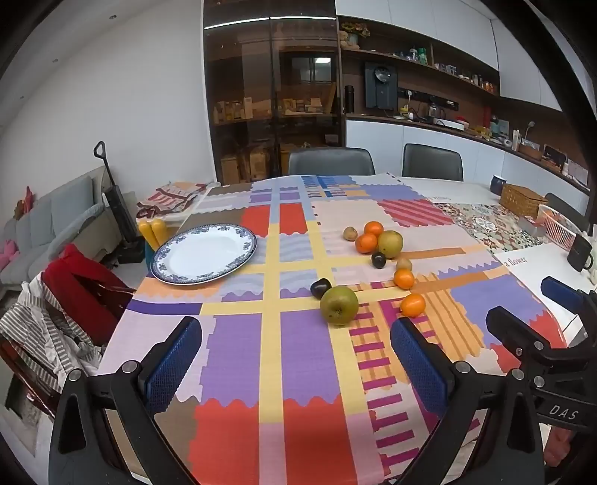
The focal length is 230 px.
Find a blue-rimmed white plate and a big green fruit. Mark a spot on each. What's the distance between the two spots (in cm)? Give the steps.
Blue-rimmed white plate: at (200, 254), depth ≈ 42.4 cm
Big green fruit: at (338, 305), depth ≈ 26.1 cm
Gap in the image plane ≈ 24.6 cm
Depth gap = 42.4 − 26.1 = 16.3 cm
Distance = √(gap in the image plane² + depth gap²) = √(24.6² + 16.3²) = 29.5 cm
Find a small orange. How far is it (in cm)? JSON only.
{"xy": [413, 303], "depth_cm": 26.9}
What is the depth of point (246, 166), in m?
1.47
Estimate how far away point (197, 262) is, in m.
0.40
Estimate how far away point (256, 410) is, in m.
0.19
